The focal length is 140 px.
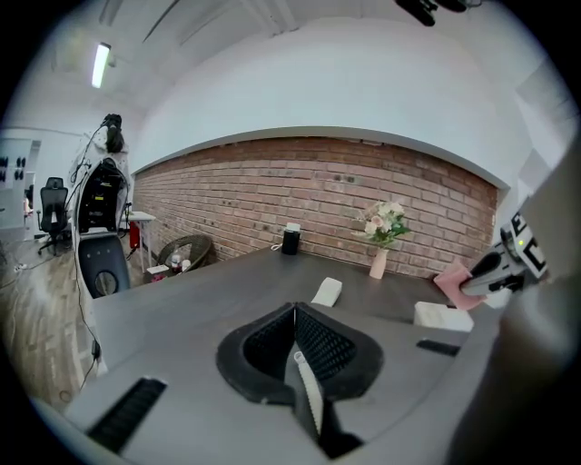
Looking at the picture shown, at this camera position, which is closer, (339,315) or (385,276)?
(339,315)

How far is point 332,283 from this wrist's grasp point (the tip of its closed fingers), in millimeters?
252

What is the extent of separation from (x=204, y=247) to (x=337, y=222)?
93.9 centimetres

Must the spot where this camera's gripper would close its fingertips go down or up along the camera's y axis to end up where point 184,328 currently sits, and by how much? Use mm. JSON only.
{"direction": "down", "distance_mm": 98}

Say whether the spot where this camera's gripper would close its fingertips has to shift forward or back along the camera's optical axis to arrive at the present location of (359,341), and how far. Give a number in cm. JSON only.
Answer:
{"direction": "back", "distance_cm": 5.7}

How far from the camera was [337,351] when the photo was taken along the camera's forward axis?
0.196 ft

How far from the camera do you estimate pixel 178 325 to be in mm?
155

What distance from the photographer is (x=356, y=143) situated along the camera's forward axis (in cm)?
64.3

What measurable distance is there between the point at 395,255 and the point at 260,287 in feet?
2.252

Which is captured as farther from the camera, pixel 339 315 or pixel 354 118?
pixel 354 118

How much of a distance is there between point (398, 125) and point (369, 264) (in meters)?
0.719

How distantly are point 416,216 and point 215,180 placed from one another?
138.2 centimetres

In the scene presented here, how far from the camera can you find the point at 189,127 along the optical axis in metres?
0.913

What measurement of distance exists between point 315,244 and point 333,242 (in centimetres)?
10.1

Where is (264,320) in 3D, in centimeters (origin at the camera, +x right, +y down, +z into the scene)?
(-1.8, 5.5, 7.7)

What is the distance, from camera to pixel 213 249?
39.98 inches

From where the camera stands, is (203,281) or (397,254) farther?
(397,254)

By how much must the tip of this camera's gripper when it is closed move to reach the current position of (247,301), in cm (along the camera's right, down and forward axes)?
(-10.6, 9.6, 15.9)

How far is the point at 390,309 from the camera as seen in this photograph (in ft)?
0.981

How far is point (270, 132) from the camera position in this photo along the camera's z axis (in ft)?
2.272

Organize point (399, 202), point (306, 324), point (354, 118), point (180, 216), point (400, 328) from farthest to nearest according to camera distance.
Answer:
point (180, 216)
point (399, 202)
point (354, 118)
point (400, 328)
point (306, 324)

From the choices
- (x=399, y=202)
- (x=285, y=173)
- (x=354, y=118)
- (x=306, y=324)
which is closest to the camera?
(x=306, y=324)

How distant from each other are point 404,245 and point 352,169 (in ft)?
1.619

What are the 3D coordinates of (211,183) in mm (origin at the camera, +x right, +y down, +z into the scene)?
(-680, -409, 1002)

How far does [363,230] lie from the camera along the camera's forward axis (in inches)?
26.44

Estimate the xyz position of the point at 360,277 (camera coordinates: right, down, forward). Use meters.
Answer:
(0.280, 0.183, 0.515)

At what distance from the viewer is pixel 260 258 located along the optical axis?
1.820 feet
